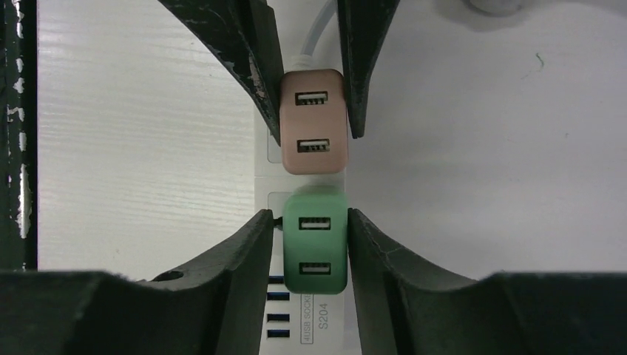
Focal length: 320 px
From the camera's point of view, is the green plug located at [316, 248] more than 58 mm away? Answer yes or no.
Yes.
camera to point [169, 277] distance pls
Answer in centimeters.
Approx. 7.3 cm.
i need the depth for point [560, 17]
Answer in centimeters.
Approx. 19.2 cm.
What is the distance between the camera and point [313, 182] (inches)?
Approx. 6.2 in.
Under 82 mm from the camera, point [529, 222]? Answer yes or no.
No.
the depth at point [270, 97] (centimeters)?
Approx. 11.7 cm.
